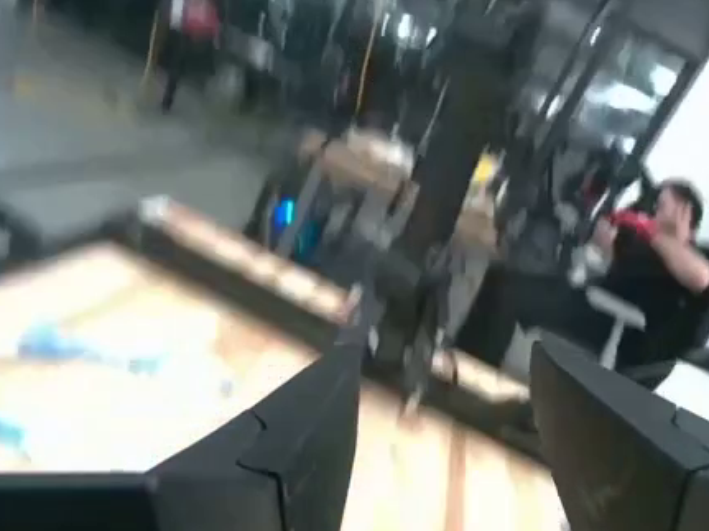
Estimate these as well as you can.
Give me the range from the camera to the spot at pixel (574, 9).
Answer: 13.9 ft
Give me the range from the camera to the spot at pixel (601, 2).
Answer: 13.7 ft
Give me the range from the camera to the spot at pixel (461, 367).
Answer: 2.5 ft
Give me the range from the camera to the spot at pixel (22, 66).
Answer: 12.9 ft
